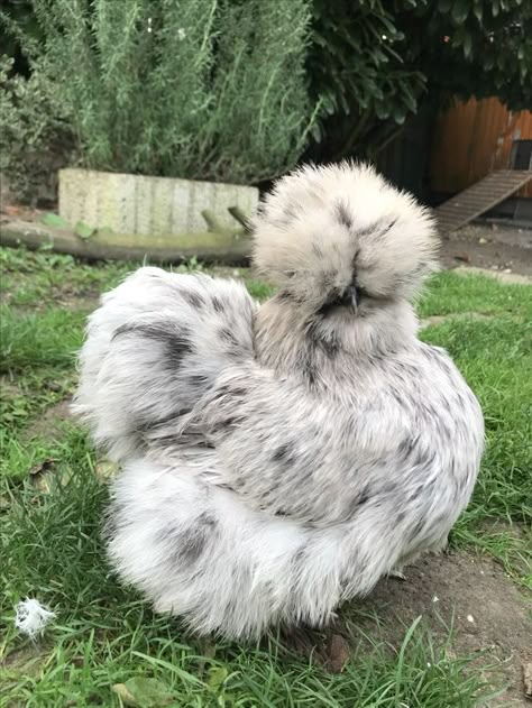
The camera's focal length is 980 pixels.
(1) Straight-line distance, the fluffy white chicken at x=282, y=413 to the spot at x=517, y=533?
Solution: About 0.345 meters
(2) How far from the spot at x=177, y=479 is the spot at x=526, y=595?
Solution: About 0.352 meters
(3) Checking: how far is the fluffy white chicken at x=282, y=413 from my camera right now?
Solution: About 0.738 meters
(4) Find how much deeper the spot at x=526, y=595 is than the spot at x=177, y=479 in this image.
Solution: About 0.135 meters
